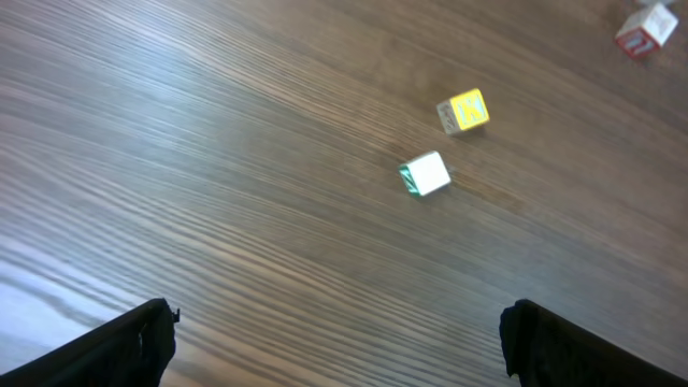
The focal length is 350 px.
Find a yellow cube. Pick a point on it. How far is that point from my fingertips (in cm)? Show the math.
Where the fingertips would meet: at (341, 317), depth ≈ 9.5 cm
Yellow cube: at (462, 111), depth ≈ 30.5 cm
Ahead = object depth - fingertip depth = 30.5 - 9.5 = 21.0 cm
Right of the fingertips ≈ 10.5 cm
Down from the fingertips ≈ -10.7 cm
Straight-line distance = sqrt(ahead^2 + right^2 + down^2) = sqrt(21.0^2 + 10.5^2 + (-10.7)^2) = 25.8 cm
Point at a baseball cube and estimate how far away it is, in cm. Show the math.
Pixel: (424, 172)
Edges: (417, 158), (432, 190)
Size in the image = sqrt((432 - 417)^2 + (190 - 158)^2) = 35 px
Physical size ≈ 3.1 cm
Depth = focal length * physical size / size in the image = 350 * 3.1 / 35 = 31.0 cm
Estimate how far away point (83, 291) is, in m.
0.294
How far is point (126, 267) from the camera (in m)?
0.299
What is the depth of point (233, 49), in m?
0.305
